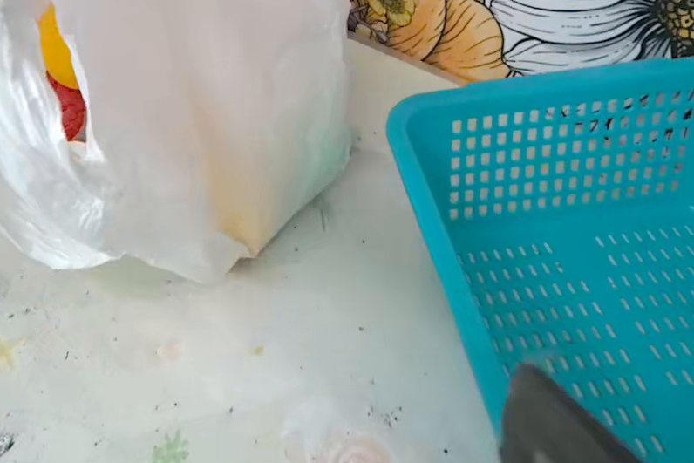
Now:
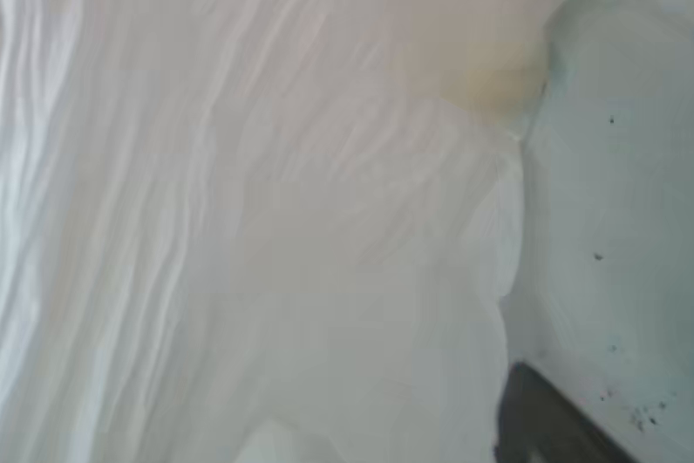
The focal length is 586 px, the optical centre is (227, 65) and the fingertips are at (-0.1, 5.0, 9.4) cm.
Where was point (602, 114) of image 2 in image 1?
[356, 238]
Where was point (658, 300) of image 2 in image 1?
[393, 346]
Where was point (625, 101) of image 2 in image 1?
[369, 227]
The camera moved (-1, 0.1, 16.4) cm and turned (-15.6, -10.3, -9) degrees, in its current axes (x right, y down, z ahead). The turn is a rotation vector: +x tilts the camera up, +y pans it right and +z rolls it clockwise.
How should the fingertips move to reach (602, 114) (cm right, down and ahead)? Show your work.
In image 1: (356, 238)
Lens distortion: small
With the camera's turn undone = (356, 238) rotated by (15.6, 10.3, 9) degrees = (446, 105)
Parallax in x = 446 - 602 = -156 px
Pixels from centre = 446 - 227 = 219 px
Depth = (focal length * move right - pixels from centre * move ahead) / parallax = (586 * (-1) - 219 * 16.4) / (-156) = (-586 - 3591.6) / (-156) = -4177.6 / (-156) = 26.8 cm
Right of the camera = (x - centre x) * depth / focal length = (602 - 227) * 26.8 / 586 = 17.2 cm
Down from the camera = (y - centre y) * depth / focal length = (114 - 65) * 26.8 / 586 = 2.2 cm
From the fingertips = (right, down, depth) - fingertips = (17.2, 2.2, 26.8) - (-0.1, 5.0, 9.4) = (17.3, -2.8, 17.4) cm
Between the fingers? no
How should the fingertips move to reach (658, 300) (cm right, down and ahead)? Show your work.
In image 1: (393, 346)
Lens distortion: small
With the camera's turn undone = (393, 346) rotated by (15.6, 10.3, 9) degrees = (459, 208)
Parallax in x = 459 - 658 = -199 px
Pixels from centre = 459 - 227 = 232 px
Depth = (focal length * move right - pixels from centre * move ahead) / parallax = (586 * (-1) - 232 * 16.4) / (-199) = (-586 - 3804.8) / (-199) = -4390.8 / (-199) = 22.1 cm
Right of the camera: about 16.3 cm
Down from the camera: about 8.3 cm
From the fingertips = (right, down, depth) - fingertips = (16.3, 8.3, 22.1) - (-0.1, 5.0, 9.4) = (16.4, 3.3, 12.7) cm
Between the fingers? no
